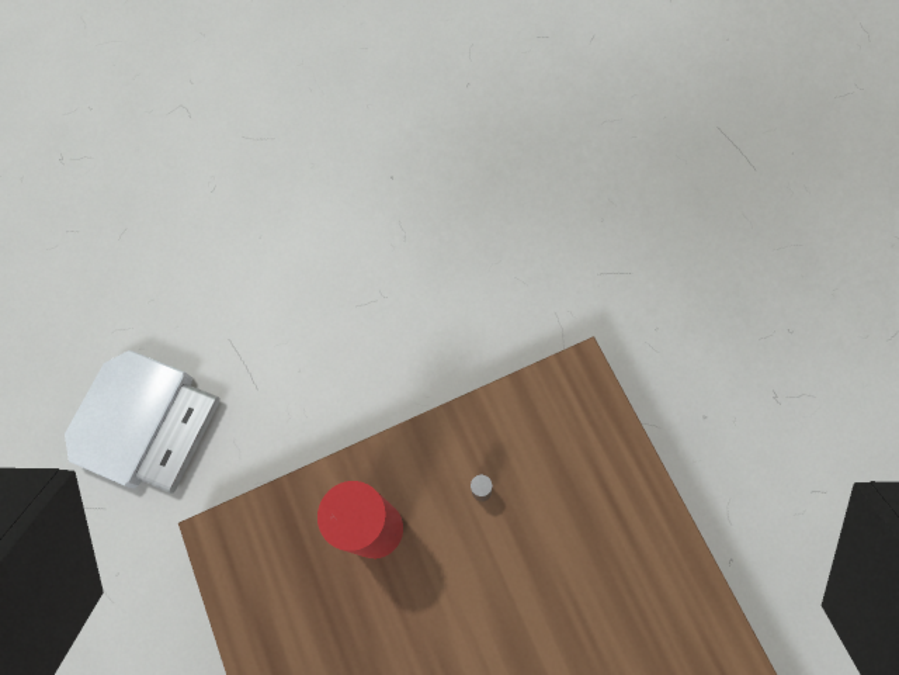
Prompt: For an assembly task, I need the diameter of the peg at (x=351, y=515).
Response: roughly 16 mm

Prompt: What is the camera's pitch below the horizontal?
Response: roughly 71 deg

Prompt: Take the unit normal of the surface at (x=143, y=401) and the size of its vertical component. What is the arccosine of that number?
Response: roughly 0 deg

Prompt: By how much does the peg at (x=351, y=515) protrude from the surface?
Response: roughly 38 mm

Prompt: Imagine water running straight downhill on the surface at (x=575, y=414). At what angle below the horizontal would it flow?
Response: roughly 0 deg

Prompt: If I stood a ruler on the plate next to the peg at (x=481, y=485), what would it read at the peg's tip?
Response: roughly 11 mm

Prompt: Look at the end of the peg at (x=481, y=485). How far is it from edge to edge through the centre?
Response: roughly 6 mm

